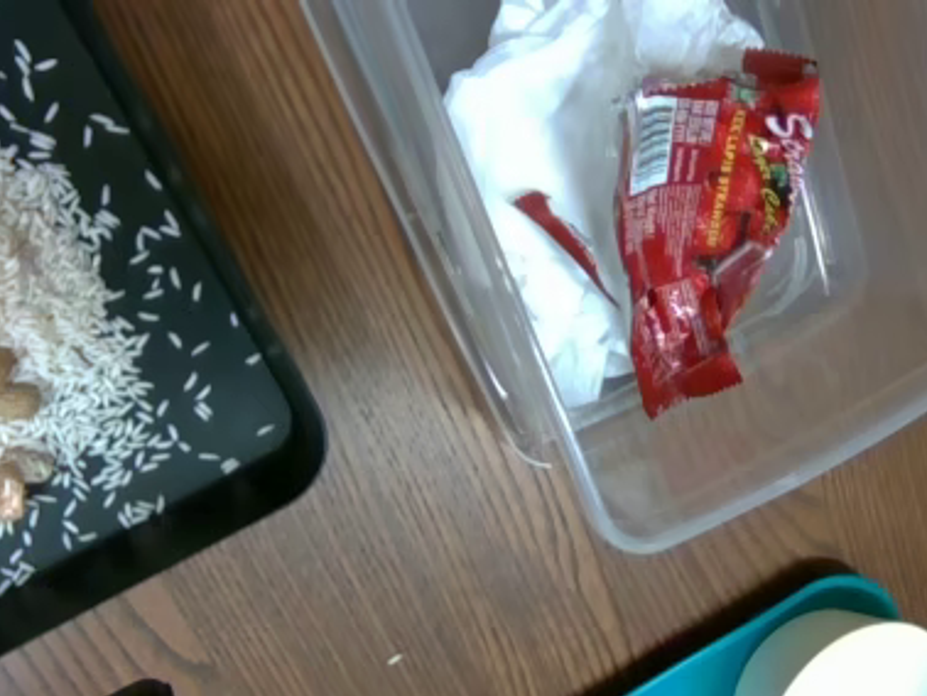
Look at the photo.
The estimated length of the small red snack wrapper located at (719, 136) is 112mm.
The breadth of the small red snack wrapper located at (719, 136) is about 59mm.
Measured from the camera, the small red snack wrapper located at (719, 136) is 268mm away.
